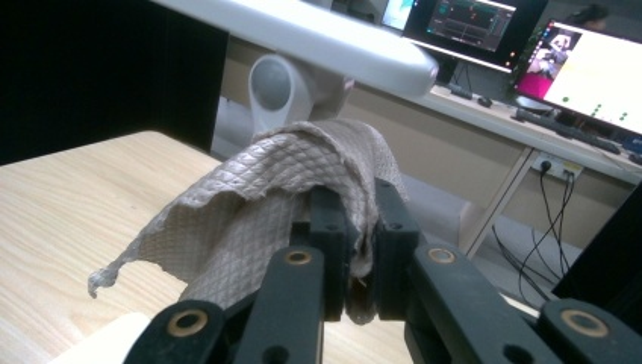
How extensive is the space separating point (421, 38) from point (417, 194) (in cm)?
101.3

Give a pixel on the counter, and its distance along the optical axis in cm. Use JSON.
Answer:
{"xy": [68, 205], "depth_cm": 43.0}

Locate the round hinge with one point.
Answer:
(274,85)

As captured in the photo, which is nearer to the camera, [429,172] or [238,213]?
[238,213]

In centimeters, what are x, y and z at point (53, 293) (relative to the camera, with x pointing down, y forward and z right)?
(11.0, 32.4, -26.4)

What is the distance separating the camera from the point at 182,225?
110 mm

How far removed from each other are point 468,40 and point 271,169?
6.360ft

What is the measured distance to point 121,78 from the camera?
1046 millimetres

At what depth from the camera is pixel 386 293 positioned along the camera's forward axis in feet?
0.255

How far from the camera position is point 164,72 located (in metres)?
1.184

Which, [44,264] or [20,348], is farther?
[44,264]

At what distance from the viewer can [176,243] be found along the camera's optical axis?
0.371 feet

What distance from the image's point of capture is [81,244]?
0.383 m

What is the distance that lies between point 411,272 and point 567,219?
1752 millimetres

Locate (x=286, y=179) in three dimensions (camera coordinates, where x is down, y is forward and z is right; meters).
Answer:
(-0.001, 0.095, -0.010)

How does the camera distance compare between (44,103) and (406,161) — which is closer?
(44,103)

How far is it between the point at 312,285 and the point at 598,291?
159.2cm

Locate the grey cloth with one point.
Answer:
(250, 205)

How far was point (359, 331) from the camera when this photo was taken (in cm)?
38.5

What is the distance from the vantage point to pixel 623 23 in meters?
1.563
